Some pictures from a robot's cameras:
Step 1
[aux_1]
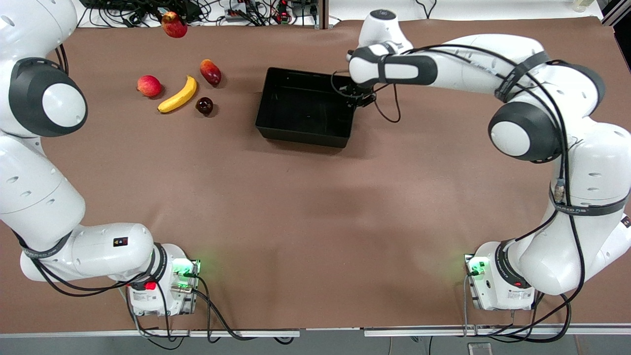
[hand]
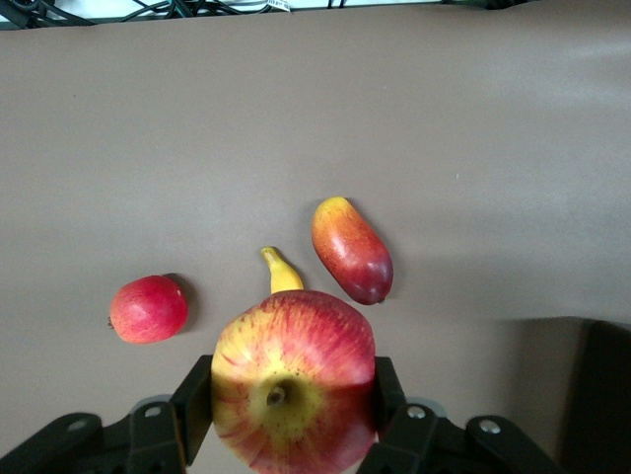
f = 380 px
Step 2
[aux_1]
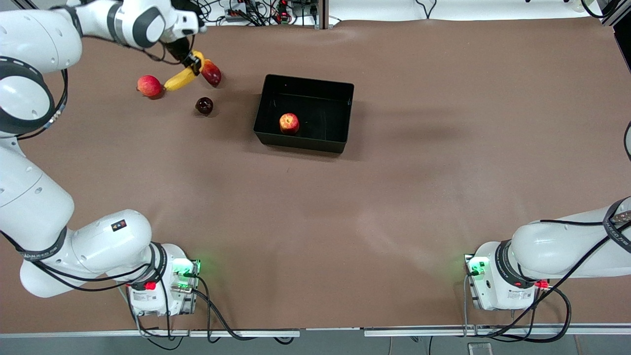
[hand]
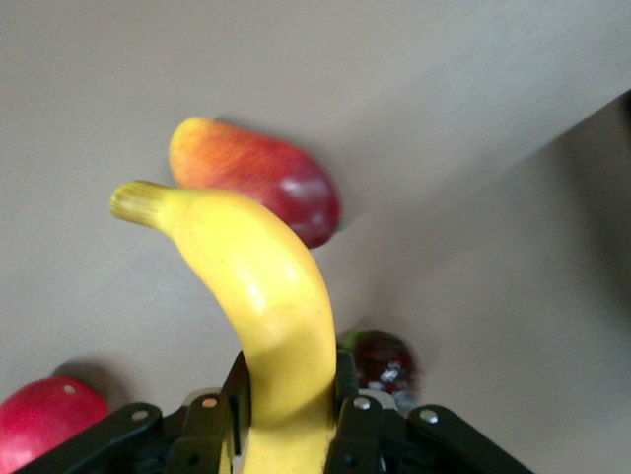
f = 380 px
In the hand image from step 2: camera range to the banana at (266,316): 13.6 centimetres.
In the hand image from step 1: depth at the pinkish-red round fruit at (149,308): 39.9 centimetres.
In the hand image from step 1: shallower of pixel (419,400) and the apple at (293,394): The apple at (293,394).
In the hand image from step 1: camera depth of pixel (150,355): 47.1 centimetres.
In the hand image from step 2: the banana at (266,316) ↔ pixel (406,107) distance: 20.0 centimetres.
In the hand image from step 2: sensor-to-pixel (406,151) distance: 27.6 centimetres.
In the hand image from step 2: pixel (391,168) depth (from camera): 27.8 centimetres.
